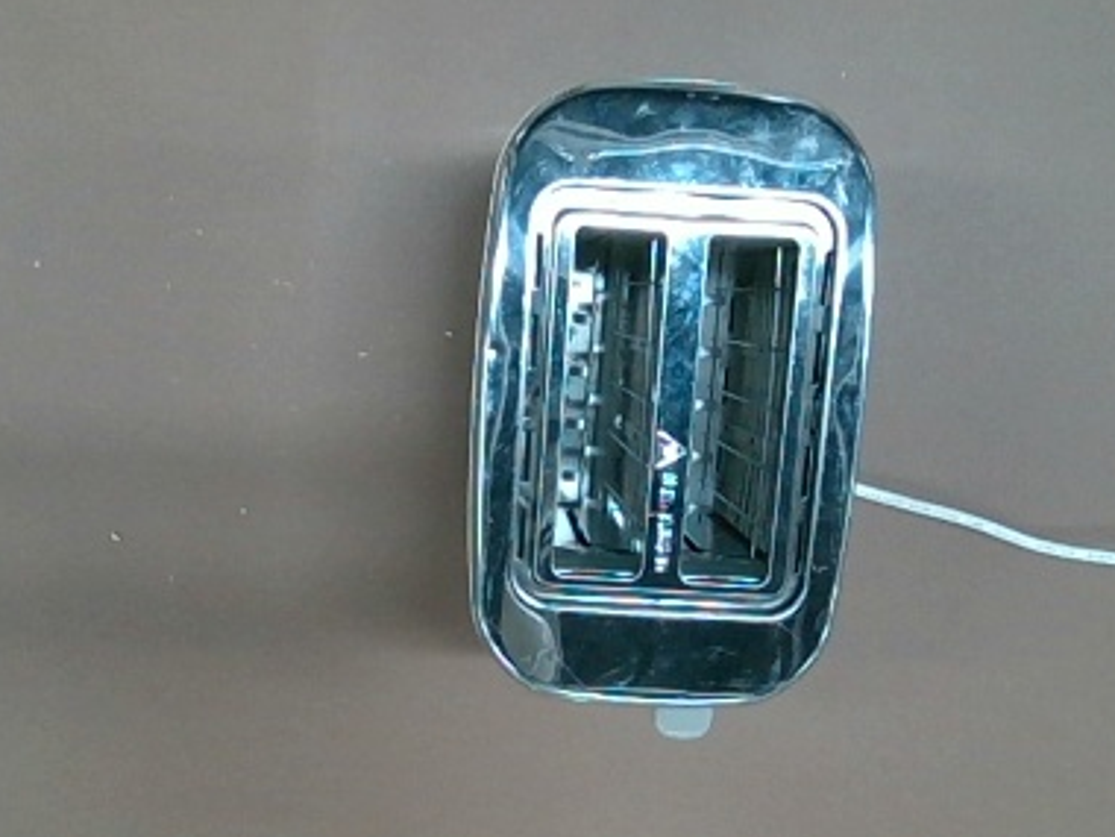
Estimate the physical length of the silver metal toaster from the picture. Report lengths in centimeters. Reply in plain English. Measured end to end, the silver metal toaster is approximately 24.4cm.
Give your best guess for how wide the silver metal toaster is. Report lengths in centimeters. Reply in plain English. The physical width of the silver metal toaster comes out to 15.3cm.
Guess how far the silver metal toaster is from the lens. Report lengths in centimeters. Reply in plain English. The silver metal toaster is at a depth of 44.2cm.
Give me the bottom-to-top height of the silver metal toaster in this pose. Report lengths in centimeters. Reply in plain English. The silver metal toaster stands 18.5cm high.
